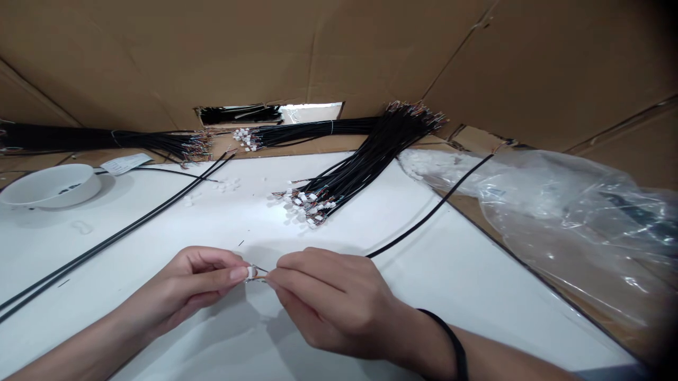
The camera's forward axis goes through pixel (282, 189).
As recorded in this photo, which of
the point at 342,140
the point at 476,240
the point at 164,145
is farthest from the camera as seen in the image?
the point at 342,140

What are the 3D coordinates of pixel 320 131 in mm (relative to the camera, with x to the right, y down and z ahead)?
(103, -209, 453)

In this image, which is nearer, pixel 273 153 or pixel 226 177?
pixel 226 177

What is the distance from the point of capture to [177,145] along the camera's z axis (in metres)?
0.382

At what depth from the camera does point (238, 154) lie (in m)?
0.404

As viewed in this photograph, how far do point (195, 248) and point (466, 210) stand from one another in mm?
416

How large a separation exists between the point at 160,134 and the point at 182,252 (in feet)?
1.286

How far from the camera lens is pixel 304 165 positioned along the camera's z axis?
37.9 cm

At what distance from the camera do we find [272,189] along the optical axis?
0.325 metres

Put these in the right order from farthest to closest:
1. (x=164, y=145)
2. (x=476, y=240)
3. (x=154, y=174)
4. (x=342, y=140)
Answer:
(x=342, y=140) → (x=164, y=145) → (x=154, y=174) → (x=476, y=240)

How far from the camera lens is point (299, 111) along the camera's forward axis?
61.1 centimetres

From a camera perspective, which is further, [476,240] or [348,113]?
[348,113]

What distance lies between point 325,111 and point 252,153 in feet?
1.341

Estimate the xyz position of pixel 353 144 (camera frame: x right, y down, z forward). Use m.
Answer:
(0.187, -0.159, 0.441)

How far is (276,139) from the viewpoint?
426 millimetres

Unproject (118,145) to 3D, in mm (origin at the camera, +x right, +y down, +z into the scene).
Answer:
(-409, -146, 417)

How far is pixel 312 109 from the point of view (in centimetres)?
62.5

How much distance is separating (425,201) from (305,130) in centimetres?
33.7

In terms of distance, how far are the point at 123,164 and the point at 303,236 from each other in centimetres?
43.4

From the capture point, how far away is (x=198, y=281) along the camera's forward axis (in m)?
0.134

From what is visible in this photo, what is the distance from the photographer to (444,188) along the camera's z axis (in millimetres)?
295

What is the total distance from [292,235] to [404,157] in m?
0.347

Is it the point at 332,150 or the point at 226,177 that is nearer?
the point at 226,177
